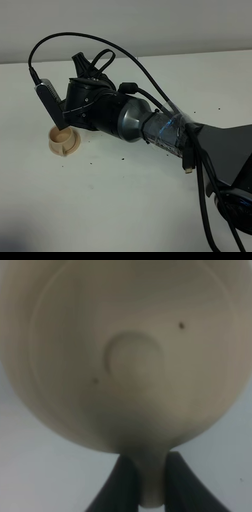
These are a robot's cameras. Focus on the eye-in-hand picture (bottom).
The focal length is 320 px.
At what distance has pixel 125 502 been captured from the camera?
0.278 feet

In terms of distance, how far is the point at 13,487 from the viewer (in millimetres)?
262

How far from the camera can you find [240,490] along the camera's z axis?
1.226 ft

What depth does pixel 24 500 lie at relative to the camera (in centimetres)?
28.2

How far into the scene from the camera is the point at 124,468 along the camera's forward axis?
0.336 feet
